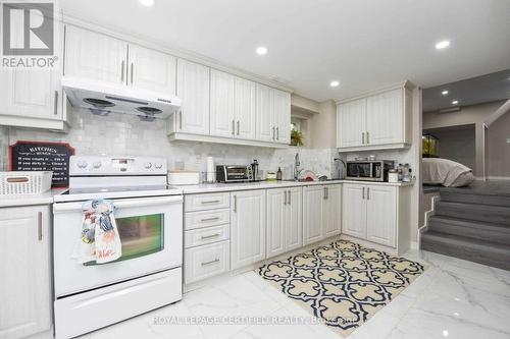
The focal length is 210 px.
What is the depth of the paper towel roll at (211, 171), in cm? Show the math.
Endpoints: (210, 156), (211, 182)
True size ≈ 33.1 cm
Size in pixels = sqrt((211 - 210)^2 + (182 - 156)^2) = 26 px
Distance = focal length * true size / size in pixels = 210 * 33.1 / 26 = 267.3 cm
